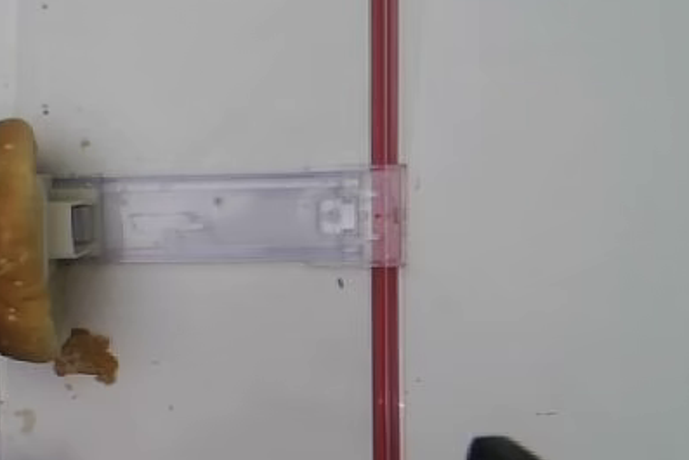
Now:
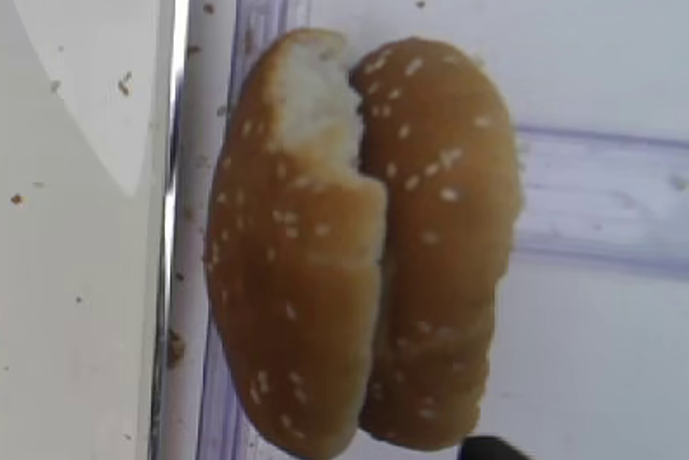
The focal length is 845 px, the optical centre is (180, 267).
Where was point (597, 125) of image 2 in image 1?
[163, 171]
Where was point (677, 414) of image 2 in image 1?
[262, 355]
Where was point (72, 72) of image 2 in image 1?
out of view
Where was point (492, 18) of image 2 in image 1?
[88, 114]
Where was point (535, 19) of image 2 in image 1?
[112, 112]
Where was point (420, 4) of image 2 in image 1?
[45, 112]
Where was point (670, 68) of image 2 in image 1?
[194, 131]
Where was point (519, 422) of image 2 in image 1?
[167, 379]
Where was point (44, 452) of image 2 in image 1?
out of view
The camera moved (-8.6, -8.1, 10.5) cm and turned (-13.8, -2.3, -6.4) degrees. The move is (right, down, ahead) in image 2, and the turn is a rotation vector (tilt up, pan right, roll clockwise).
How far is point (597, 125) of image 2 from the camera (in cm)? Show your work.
In image 1: (163, 171)
Lens distortion: small
Without the rotation = (163, 171) rotated by (13.8, 2.3, 6.4) degrees = (220, -44)
Shift in x = 220 − 597 = -377 px
Pixels from centre = 220 − 180 = 40 px
Depth = (focal length × move right − pixels from centre × move ahead) ÷ shift = (845 × (-8.6) − 40 × 10.5) ÷ (-377) = (-7267 − 420) ÷ (-377) = -7687 ÷ (-377) = 20.4 cm
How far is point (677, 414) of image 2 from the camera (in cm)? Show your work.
In image 1: (262, 355)
Lens distortion: small
Without the rotation = (262, 355) rotated by (13.8, 2.3, 6.4) degrees = (298, 161)
Shift in x = 298 − 677 = -379 px
Pixels from centre = 298 − 180 = 118 px
Depth = (focal length × move right − pixels from centre × move ahead) ÷ shift = (845 × (-8.6) − 118 × 10.5) ÷ (-379) = (-7267 − 1239) ÷ (-379) = -8506 ÷ (-379) = 22.4 cm
